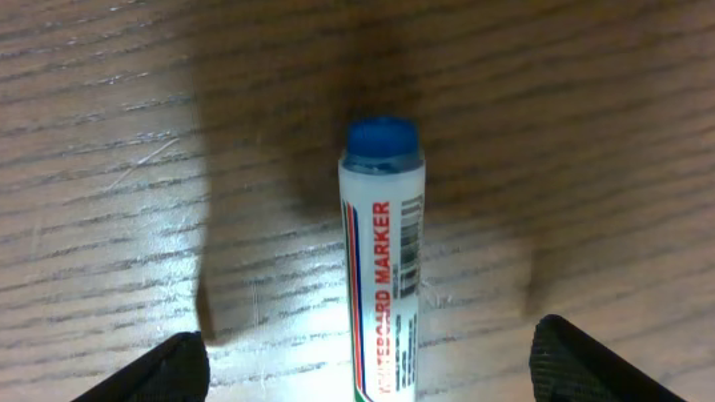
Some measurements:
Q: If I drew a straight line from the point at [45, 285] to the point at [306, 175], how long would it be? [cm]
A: 6.6 centimeters
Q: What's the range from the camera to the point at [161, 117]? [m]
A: 0.085 meters
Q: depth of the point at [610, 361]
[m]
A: 0.073 meters
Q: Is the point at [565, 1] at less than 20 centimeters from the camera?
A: Yes
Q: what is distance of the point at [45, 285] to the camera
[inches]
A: 3.8 inches
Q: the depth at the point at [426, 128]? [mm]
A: 87 millimeters
